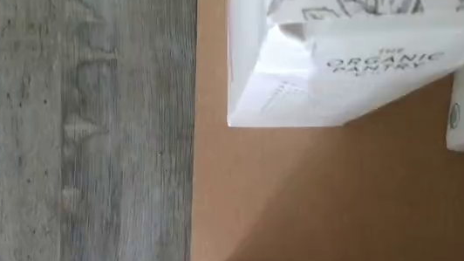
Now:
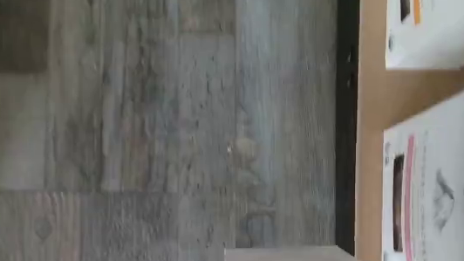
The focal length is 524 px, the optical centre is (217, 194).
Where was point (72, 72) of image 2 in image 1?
out of view
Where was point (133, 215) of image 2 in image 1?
out of view
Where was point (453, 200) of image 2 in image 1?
out of view
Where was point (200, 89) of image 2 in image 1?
out of view
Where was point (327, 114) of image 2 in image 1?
out of view
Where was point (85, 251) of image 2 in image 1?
out of view
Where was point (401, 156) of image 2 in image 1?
out of view
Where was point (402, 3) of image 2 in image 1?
out of view
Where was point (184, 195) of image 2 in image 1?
out of view
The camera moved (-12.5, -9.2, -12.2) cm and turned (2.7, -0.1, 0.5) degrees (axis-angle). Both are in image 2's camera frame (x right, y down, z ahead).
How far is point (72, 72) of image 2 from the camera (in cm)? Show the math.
Same point in image 1: out of view, so can't triangulate
Depth by eye ~ 48.8 cm
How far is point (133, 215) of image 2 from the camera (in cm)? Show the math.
Same point in image 1: out of view, so can't triangulate
Depth by eye ~ 48.5 cm
